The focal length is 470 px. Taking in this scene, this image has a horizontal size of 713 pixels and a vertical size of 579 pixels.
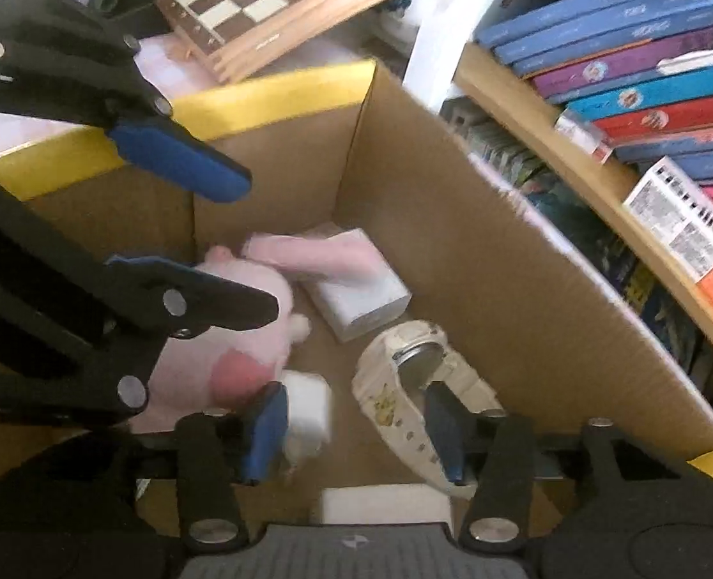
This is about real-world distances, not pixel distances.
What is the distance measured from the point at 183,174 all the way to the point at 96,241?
70mm

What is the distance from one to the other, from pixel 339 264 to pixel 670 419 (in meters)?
0.18

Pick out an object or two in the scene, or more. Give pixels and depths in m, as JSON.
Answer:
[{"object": "flat box", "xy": [361, 293], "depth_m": 0.248}, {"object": "watch", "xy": [406, 364], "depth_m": 0.205}, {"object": "box wall", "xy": [496, 262], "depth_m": 0.200}, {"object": "plush toy", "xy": [214, 354], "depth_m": 0.155}]

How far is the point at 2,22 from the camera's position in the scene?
8.6cm

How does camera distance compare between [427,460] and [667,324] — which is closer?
[427,460]

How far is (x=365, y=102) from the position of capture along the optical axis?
232 mm

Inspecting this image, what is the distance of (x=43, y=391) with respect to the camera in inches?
2.74

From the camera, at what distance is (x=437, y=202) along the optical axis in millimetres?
217

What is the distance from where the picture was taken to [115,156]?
0.555 feet

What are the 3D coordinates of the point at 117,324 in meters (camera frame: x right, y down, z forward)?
(-0.050, 0.008, 0.092)

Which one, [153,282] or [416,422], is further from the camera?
[416,422]

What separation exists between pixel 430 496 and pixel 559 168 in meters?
0.29

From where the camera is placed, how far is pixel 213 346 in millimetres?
157

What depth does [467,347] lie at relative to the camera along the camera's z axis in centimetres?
23.3

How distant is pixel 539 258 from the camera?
180 mm

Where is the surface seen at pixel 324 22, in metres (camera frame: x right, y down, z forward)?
(-0.027, -0.235, 0.373)

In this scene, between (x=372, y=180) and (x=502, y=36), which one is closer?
(x=372, y=180)

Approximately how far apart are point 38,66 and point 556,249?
7.22 inches
